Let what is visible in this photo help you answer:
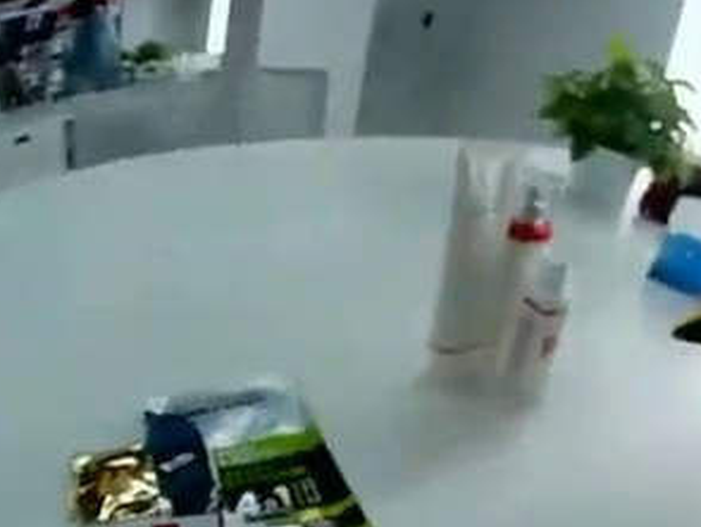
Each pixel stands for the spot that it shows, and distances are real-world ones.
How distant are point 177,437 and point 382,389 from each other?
0.156m

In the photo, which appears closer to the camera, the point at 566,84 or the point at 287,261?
the point at 287,261

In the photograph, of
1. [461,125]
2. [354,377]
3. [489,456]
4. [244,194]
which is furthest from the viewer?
[461,125]

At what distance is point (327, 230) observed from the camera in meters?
0.664

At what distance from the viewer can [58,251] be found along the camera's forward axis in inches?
23.32

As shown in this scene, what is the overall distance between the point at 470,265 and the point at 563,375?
0.152 metres

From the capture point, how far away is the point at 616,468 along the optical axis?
0.990ft

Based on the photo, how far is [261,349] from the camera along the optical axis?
41.2cm

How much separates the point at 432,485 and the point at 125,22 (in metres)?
5.671

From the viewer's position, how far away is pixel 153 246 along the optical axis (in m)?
0.597

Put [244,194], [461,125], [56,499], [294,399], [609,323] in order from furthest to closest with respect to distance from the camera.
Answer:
[461,125]
[244,194]
[609,323]
[294,399]
[56,499]

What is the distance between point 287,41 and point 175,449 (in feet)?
8.854

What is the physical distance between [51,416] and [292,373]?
0.643 ft

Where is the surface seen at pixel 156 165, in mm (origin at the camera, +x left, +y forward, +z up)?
(400, 980, 217)

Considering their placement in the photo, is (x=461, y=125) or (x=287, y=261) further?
(x=461, y=125)

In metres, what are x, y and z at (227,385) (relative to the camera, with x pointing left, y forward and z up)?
(0.095, 0.368, -0.088)

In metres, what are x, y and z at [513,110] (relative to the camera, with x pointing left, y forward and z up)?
(-0.916, 2.814, 0.945)

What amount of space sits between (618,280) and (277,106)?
5.325 feet

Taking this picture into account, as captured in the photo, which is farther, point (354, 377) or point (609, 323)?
point (609, 323)

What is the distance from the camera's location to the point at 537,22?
100.11 inches

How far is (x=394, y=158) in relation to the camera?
110.9cm

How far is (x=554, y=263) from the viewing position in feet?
1.081

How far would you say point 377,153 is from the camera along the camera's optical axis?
1.138 metres
